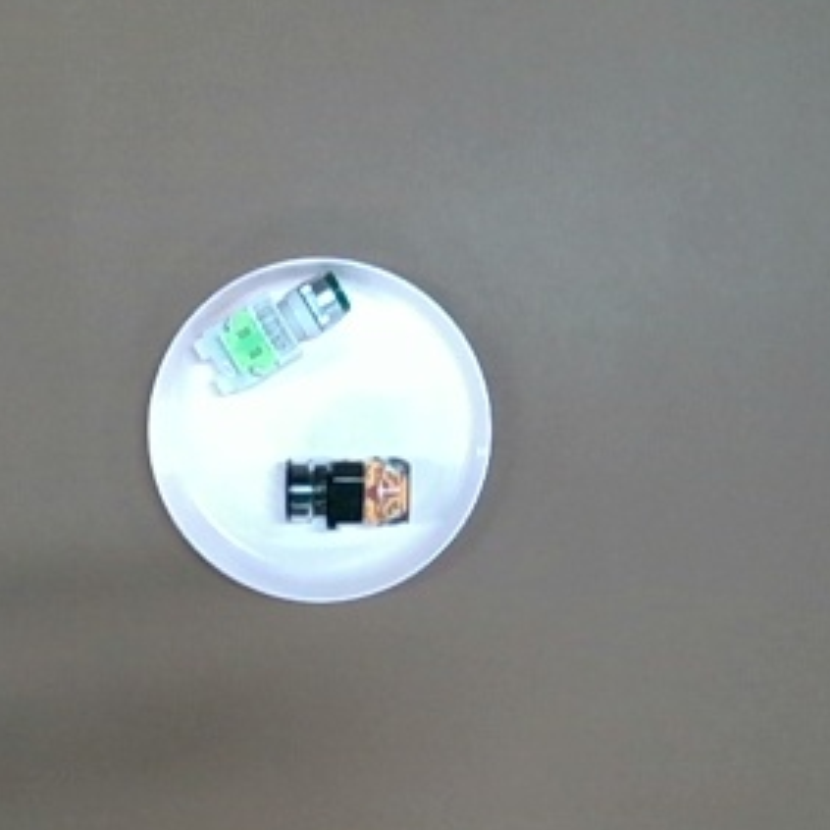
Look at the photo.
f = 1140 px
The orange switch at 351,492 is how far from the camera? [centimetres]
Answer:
62.8 centimetres.
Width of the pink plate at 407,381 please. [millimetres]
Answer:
185 millimetres.
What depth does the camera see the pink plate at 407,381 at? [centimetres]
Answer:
62.5 centimetres.
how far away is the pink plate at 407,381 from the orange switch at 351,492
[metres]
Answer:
0.068 metres.
